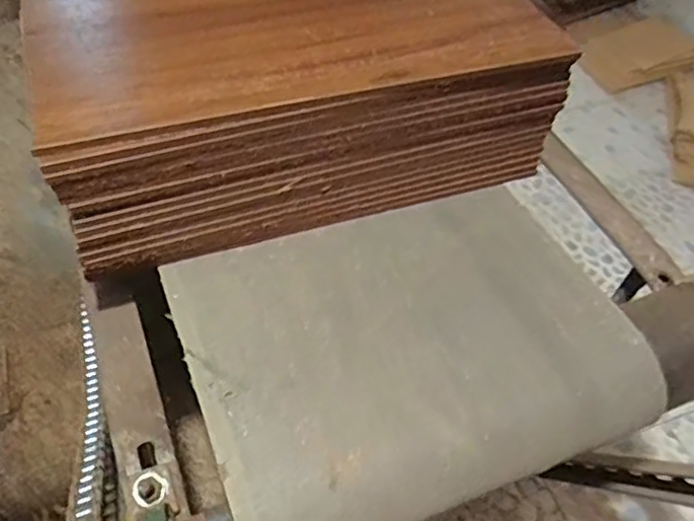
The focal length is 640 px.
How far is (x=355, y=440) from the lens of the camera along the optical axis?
0.523m

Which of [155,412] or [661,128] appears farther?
[661,128]

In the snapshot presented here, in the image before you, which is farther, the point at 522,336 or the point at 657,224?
the point at 657,224

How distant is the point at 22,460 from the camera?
1176 mm

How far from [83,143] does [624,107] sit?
7.088 ft

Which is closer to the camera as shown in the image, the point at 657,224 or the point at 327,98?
the point at 327,98

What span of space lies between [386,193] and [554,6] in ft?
7.445

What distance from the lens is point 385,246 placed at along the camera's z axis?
65.4 centimetres

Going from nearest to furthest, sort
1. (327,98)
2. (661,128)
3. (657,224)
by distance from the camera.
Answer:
(327,98), (657,224), (661,128)

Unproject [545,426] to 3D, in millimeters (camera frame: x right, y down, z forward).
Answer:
(167, 139, 558)

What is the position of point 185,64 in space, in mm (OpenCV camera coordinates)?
(-151, -184, 581)

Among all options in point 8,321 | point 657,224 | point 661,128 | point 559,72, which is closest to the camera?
point 559,72

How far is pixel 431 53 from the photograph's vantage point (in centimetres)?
58.8

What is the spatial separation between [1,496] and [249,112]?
0.967m

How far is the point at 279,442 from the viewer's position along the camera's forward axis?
1.669 ft

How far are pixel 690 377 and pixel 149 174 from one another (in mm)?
519

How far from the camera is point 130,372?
0.620m

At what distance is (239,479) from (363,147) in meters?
0.317

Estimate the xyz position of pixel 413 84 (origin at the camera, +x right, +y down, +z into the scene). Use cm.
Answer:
(6.0, -15.9, 57.5)

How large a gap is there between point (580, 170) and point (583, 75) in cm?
161.0

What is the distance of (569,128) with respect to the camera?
209.2cm

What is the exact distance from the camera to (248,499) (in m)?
0.488

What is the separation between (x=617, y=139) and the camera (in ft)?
6.974
